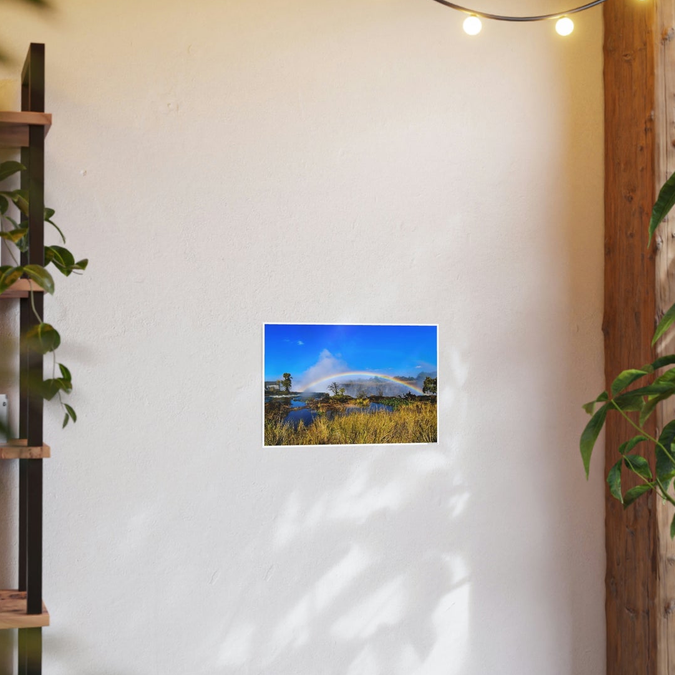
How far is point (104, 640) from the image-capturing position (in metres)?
2.69

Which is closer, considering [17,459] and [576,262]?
[17,459]

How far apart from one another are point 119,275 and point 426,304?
106 cm

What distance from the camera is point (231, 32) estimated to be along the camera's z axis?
2925 mm

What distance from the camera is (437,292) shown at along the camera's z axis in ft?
10.1

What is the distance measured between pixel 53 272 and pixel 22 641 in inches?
53.3

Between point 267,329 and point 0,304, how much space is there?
84 centimetres

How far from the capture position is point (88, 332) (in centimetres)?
276

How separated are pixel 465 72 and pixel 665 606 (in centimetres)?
200

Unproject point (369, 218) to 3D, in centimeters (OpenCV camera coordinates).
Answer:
(11, -42, 302)

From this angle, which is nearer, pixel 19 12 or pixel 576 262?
pixel 19 12

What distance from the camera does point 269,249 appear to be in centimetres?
293

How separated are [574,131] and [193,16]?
1.45 metres

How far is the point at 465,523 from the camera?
3.04 metres

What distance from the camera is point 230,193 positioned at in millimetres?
2903

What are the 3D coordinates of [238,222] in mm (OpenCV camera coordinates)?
(-333, -388, 2905)

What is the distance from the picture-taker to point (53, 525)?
106 inches

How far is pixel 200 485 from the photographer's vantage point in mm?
2814

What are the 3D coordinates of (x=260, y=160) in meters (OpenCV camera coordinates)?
(-0.26, -0.60, 2.94)

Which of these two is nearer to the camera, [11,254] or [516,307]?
[11,254]

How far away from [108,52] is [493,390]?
1.75 m
